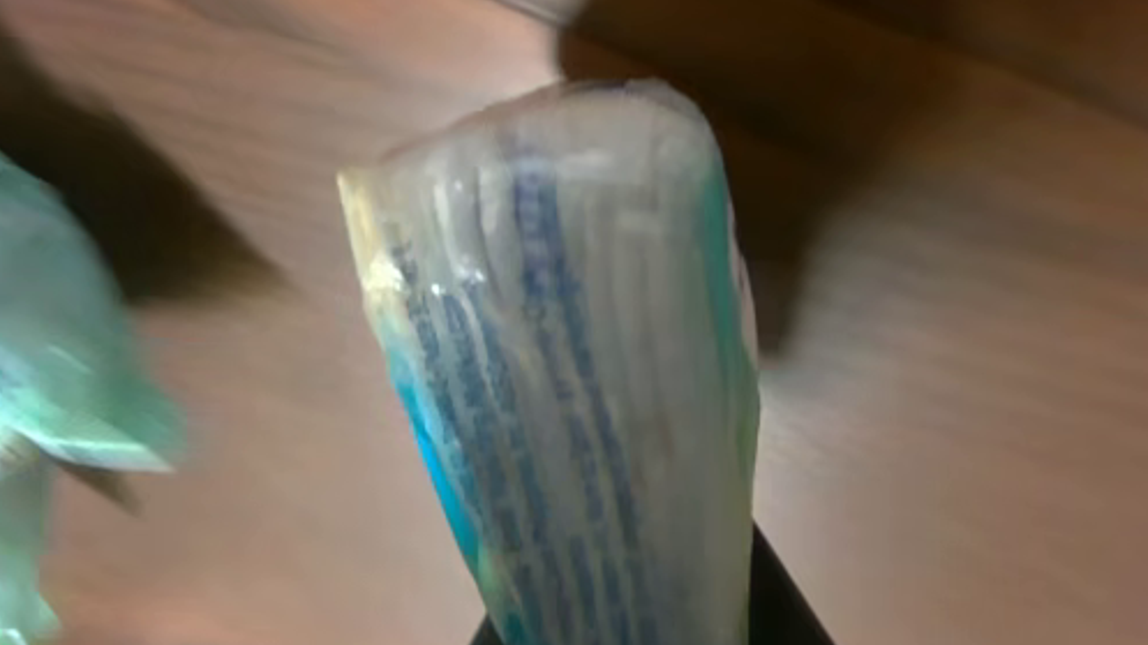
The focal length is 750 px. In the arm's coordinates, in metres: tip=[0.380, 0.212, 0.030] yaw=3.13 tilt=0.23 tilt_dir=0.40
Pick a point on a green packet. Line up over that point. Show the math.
Green packet: at (26, 398)
Going straight down, the gripper lands at: (673, 388)
Offset right in the picture ≈ -0.092 m
Offset up in the picture ≈ 0.009 m
Picture right, in the arm's axes = (cos(yaw), sin(yaw)) = (cos(3.13), sin(3.13)) = (-1.000, 0.012)
Picture up, in the arm's axes = (-sin(yaw), cos(yaw)) = (-0.012, -1.000)
Move = offset right × picture right + offset up × picture up = -0.092 × (-1.000, 0.012) + 0.009 × (-0.012, -1.000) = (0.092, -0.010) m
New position = tip + move = (0.380, 0.212) + (0.092, -0.010) = (0.472, 0.202) m
Length of the move = √(0.092² + (-0.010)²) = 0.093 m
Lined up to begin with (within 0.02 m)? 0.093 ≥ 0.02, so no
